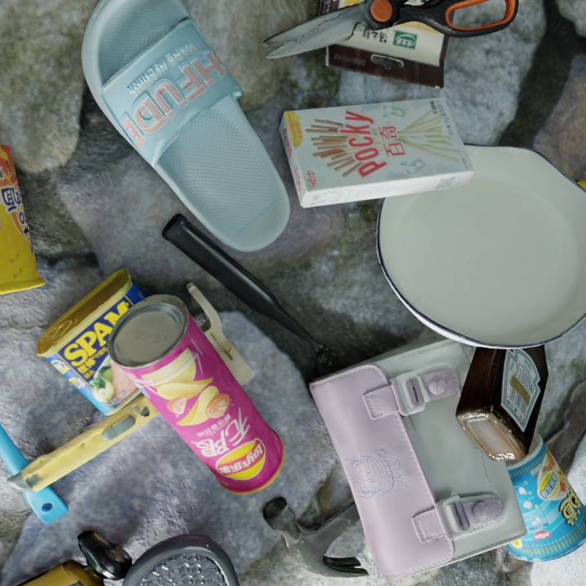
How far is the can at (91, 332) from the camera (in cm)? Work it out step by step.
Edges: (57, 370), (144, 295)
Physical size parallel to the image plane: about 10.0 cm
Apparent size = sqrt((144 - 57)^2 + (370 - 295)^2) = 115 px
Focal length: about 750 px
Depth = focal length * physical size / apparent size = 750 * 10.0 / 115 = 65.2 cm
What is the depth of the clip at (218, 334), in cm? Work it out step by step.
Edges: (186, 284), (247, 383)
Physical size parallel to the image plane: about 10.5 cm
Apparent size = sqrt((247 - 186)^2 + (383 - 284)^2) = 116 px
Depth = focal length * physical size / apparent size = 750 * 10.5 / 116 = 67.9 cm
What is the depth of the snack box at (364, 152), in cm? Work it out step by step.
Edges: (287, 160), (461, 138)
Physical size parallel to the image plane: about 15.4 cm
Apparent size = sqrt((461 - 287)^2 + (160 - 138)^2) = 175 px
Depth = focal length * physical size / apparent size = 750 * 15.4 / 175 = 66.0 cm
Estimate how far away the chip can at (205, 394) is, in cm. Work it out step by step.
Edges: (127, 311), (275, 478)
Physical size parallel to the image plane: about 18.9 cm
Apparent size = sqrt((275 - 127)^2 + (478 - 311)^2) = 223 px
Depth = focal length * physical size / apparent size = 750 * 18.9 / 223 = 63.6 cm
